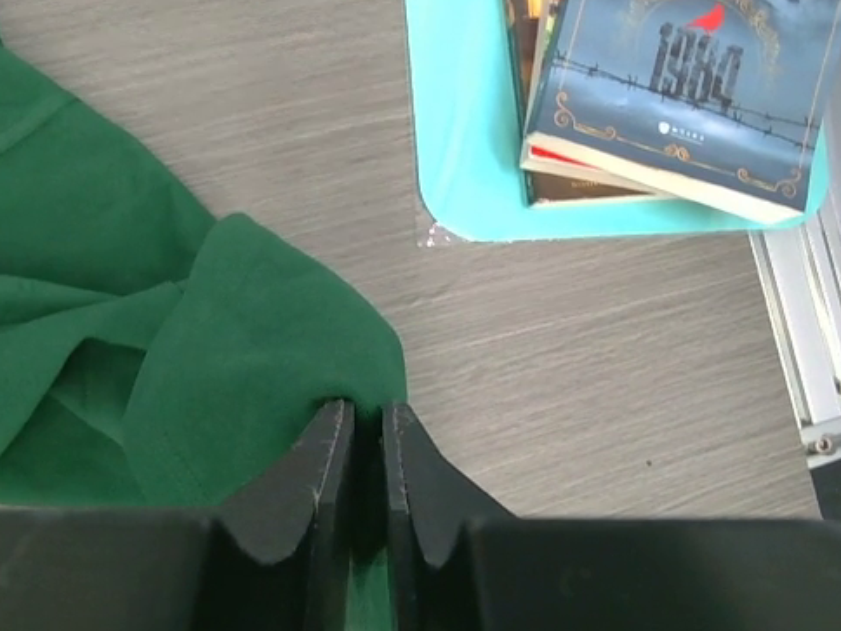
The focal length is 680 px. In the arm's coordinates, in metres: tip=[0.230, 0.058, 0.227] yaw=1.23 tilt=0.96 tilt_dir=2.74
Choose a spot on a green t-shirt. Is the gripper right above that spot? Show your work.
Green t-shirt: at (51, 334)
Going straight down, the gripper lands at: (367, 420)
Error right in the picture ≈ -0.134 m
Error up in the picture ≈ 0.033 m
Picture right, in the arm's axes = (cos(yaw), sin(yaw)) = (cos(1.23), sin(1.23)) = (0.334, 0.942)
Picture up, in the arm's axes = (-sin(yaw), cos(yaw)) = (-0.942, 0.334)
Move = error right × picture right + error up × picture up = -0.134 × (0.334, 0.942) + 0.033 × (-0.942, 0.334) = (-0.076, -0.115) m
Goal = tip + move = (0.230, 0.058) + (-0.076, -0.115) = (0.154, -0.057) m
Distance to move = √((-0.076)² + (-0.115)²) = 0.138 m
Lined up (within 0.02 m)? 0.138 ≥ 0.02, so no
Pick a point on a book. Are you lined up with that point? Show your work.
Book: at (687, 77)
Going straight down, the gripper lands at: (367, 420)
Error right in the picture ≈ 0.174 m
Error up in the picture ≈ 0.168 m
Picture right, in the arm's axes = (cos(yaw), sin(yaw)) = (cos(1.23), sin(1.23)) = (0.334, 0.942)
Picture up, in the arm's axes = (-sin(yaw), cos(yaw)) = (-0.942, 0.334)
Move = error right × picture right + error up × picture up = 0.174 × (0.334, 0.942) + 0.168 × (-0.942, 0.334) = (-0.100, 0.220) m
Goal = tip + move = (0.230, 0.058) + (-0.100, 0.220) = (0.130, 0.278) m
Distance to move = √((-0.100)² + 0.220²) = 0.242 m
Lined up (within 0.02 m)? 0.242 ≥ 0.02, so no
